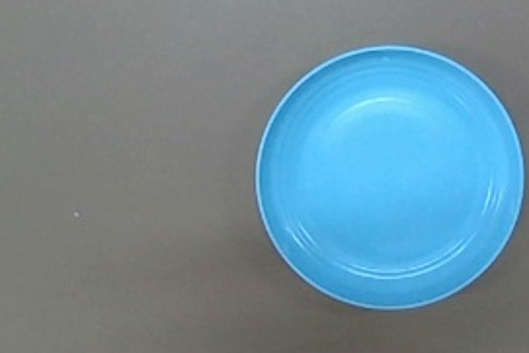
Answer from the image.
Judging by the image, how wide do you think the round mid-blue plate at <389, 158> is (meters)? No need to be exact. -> 0.20 meters
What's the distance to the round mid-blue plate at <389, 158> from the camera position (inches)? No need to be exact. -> 23 inches
